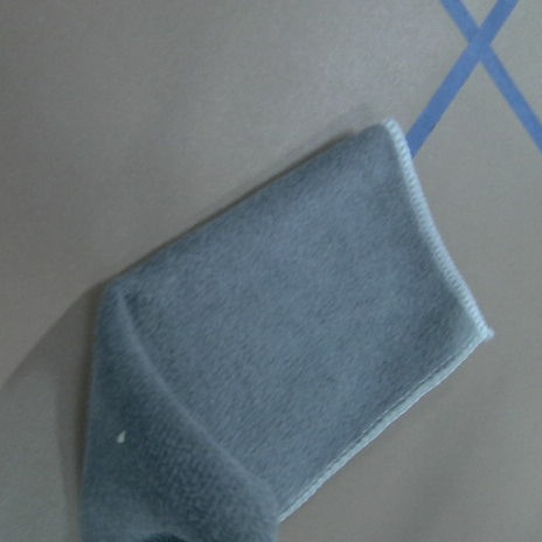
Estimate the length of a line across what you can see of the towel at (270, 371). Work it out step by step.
True span ≈ 18.9 cm
Edge pixels: (81, 489), (451, 259)
Span in pixels = √((451 − 81)² + (489 − 259)²) = 436 px
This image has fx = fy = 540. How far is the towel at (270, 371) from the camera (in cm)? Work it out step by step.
Depth = focal length × true span ÷ span in pixels = 540 × 18.9 ÷ 436 = 23.4 cm
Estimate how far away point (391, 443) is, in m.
0.258
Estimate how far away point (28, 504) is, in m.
0.192
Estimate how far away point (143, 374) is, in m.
0.189
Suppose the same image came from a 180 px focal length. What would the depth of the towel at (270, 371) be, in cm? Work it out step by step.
Depth = focal length × true span ÷ span in pixels = 180 × 18.9 ÷ 436 = 7.8 cm
